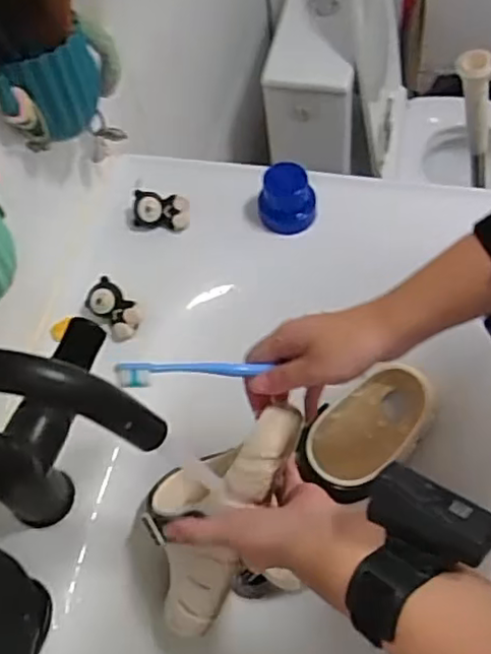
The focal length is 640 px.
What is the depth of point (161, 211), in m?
0.644
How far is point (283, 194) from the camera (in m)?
0.628
